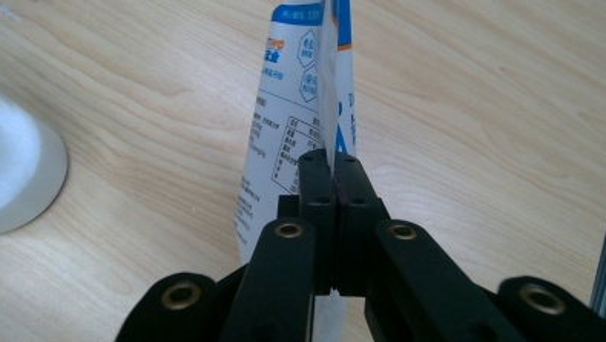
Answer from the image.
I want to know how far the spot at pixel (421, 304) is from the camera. 2.1 inches.
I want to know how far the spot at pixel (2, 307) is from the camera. 7.4 inches.
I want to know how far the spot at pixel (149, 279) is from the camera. 8.0 inches.
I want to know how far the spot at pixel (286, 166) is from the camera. 5.4 inches.
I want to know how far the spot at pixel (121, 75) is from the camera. 9.3 inches.
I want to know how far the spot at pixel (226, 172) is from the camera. 9.0 inches.
